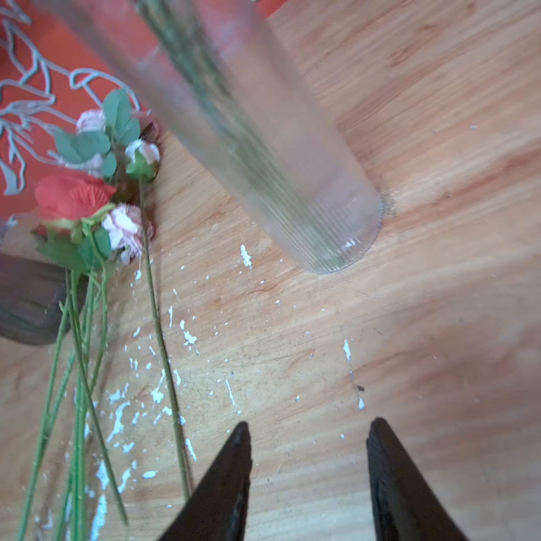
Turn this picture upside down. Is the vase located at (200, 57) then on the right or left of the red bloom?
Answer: left
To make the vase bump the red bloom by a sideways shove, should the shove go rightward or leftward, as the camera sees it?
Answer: leftward
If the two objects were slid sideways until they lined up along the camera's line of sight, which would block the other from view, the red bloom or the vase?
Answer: the vase
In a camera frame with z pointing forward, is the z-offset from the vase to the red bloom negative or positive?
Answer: positive
